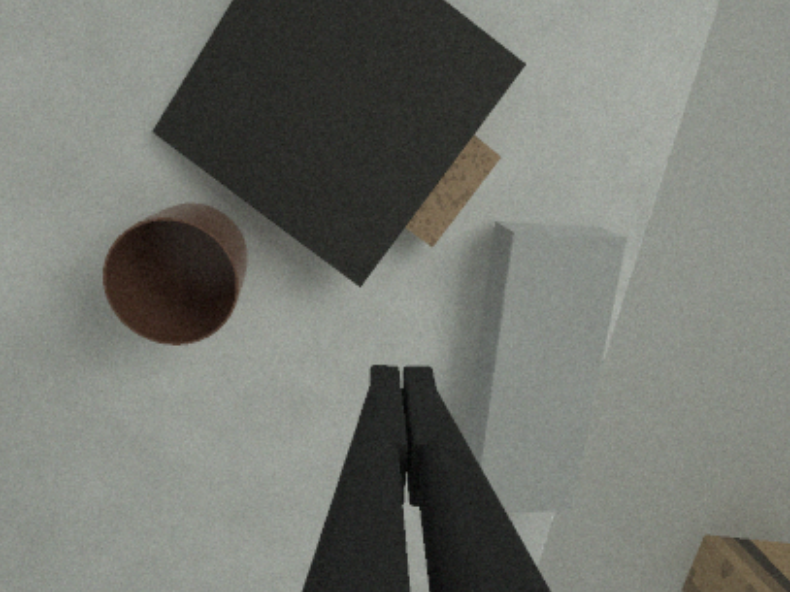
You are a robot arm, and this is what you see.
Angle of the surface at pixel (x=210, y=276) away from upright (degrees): 90°
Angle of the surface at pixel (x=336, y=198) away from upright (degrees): 77°
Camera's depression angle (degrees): 72°
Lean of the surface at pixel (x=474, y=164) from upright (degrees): 90°
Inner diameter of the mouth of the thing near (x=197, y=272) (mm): 59 millimetres
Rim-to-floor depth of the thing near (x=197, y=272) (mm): 58 millimetres
